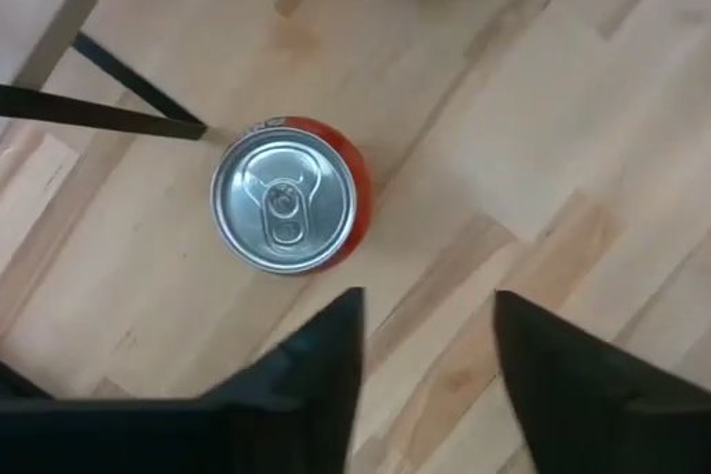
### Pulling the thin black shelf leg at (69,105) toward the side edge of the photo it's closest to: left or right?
left

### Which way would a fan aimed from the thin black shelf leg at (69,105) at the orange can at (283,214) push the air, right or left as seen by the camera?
right

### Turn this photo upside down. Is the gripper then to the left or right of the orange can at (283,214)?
left

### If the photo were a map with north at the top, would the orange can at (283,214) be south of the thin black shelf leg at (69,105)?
yes

